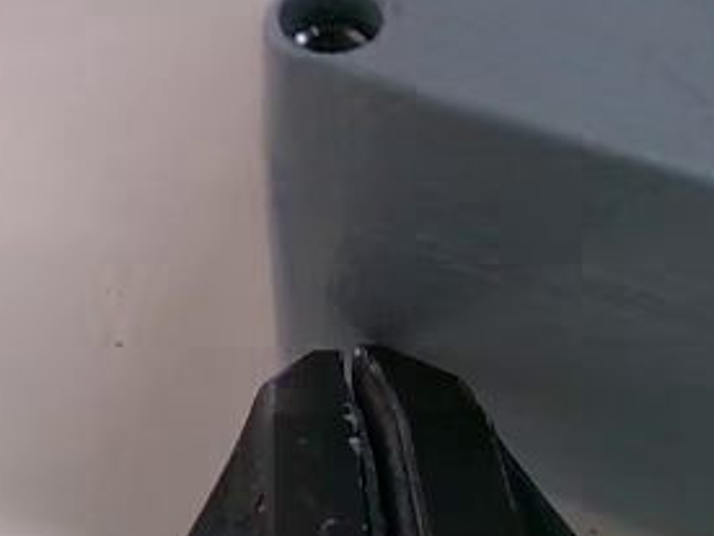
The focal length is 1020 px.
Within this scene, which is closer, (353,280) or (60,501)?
(353,280)

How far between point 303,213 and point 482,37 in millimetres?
19

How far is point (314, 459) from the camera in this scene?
74 mm

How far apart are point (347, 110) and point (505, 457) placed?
2.7 cm

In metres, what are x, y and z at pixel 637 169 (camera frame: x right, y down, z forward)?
(0.017, -0.006, 0.066)

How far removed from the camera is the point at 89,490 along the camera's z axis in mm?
115

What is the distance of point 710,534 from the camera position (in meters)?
0.10

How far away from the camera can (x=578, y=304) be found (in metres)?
0.08

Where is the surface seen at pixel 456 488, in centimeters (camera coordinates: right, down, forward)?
(0.7, 1.5, 7.0)

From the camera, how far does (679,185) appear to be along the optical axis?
0.07 metres

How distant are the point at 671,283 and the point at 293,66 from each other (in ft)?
0.10

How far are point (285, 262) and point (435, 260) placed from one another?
0.048 feet

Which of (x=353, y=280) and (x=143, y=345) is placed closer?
(x=353, y=280)

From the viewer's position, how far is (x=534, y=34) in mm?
70

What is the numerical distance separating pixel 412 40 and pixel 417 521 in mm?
32

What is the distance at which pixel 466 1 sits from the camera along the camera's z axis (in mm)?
71

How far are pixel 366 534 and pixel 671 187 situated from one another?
0.03 m

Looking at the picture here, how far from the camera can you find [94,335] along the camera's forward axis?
0.409ft

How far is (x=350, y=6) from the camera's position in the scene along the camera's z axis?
0.07 meters

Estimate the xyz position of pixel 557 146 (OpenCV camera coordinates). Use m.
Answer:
(0.013, -0.008, 0.066)
